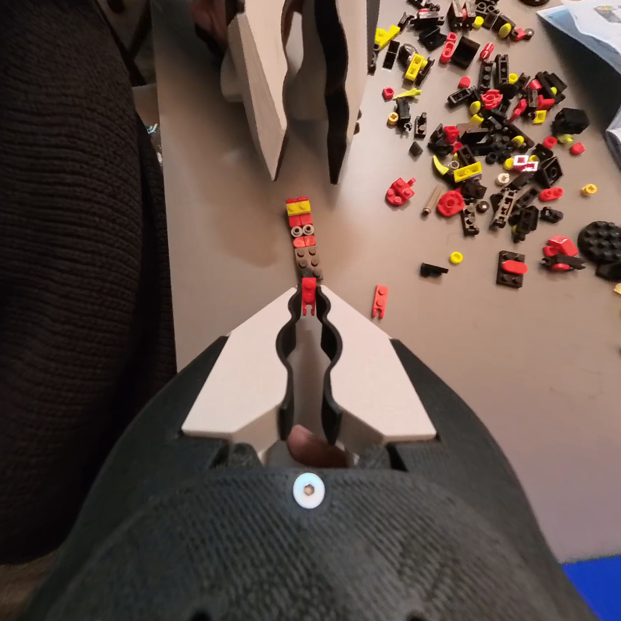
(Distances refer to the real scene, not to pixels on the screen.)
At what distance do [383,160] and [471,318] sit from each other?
13.3 centimetres

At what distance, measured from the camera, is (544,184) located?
0.193 m

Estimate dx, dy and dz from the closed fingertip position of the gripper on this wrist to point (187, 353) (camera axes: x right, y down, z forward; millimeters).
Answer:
(-81, 43, 20)

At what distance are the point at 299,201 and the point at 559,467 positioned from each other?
9.42 inches

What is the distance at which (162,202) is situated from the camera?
19.5 cm

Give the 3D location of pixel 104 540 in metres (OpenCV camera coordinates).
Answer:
(-0.037, 0.041, 0.047)

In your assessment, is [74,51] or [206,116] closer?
[74,51]

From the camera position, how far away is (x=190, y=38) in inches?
8.44

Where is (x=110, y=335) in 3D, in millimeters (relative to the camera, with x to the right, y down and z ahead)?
(-107, 13, 139)

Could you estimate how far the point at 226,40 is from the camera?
0.169 m

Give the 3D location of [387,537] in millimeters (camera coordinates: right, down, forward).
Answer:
(13, 38, 44)

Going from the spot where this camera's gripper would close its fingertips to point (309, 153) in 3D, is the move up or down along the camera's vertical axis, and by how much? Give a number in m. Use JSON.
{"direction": "up", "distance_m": 0.106}

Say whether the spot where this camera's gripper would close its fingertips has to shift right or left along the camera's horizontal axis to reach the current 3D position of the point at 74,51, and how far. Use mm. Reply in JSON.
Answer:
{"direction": "left", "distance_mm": 129}

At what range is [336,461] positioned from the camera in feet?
0.522

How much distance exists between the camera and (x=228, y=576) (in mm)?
40

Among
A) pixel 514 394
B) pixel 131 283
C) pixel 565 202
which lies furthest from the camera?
pixel 565 202

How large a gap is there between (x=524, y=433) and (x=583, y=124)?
0.225 meters

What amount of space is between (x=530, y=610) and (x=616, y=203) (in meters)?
0.279

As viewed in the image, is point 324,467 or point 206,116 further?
point 206,116

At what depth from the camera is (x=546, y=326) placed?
7.02 inches

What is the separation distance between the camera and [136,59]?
3.401 feet

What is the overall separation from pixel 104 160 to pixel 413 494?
0.640 feet

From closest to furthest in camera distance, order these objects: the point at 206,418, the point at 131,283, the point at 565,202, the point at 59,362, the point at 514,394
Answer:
the point at 206,418
the point at 59,362
the point at 131,283
the point at 514,394
the point at 565,202

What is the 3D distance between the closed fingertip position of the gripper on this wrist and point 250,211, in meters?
0.082

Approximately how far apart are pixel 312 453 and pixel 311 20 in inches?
10.24

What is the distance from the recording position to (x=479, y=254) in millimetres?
187

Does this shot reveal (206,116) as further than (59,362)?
Yes
